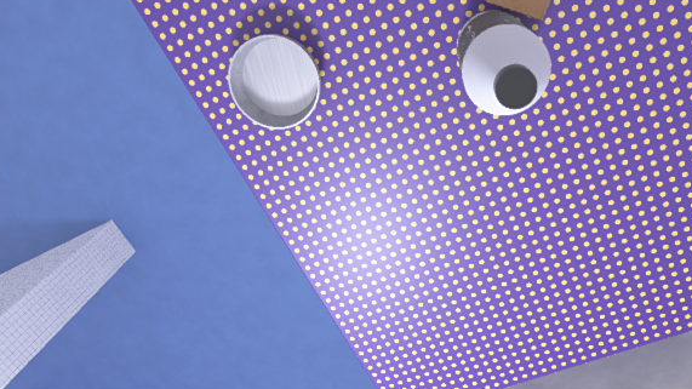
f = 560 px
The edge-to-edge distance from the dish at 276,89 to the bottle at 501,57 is 14.0 cm.
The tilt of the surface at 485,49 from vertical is 30°.
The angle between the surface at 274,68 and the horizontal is 0°.
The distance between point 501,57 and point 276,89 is 27.5 cm.
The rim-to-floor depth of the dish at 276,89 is 2.7 cm.
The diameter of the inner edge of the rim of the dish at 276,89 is 9.1 cm.
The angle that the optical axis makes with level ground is 66°.
